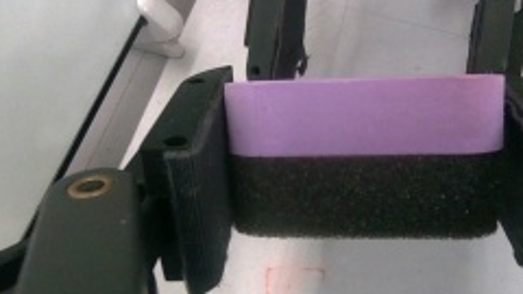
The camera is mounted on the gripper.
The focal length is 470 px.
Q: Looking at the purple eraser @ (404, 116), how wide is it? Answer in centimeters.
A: 1.4 centimeters
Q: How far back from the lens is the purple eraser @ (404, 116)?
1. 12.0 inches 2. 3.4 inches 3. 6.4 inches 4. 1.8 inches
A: 2
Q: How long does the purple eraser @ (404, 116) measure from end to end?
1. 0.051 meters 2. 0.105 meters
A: 1
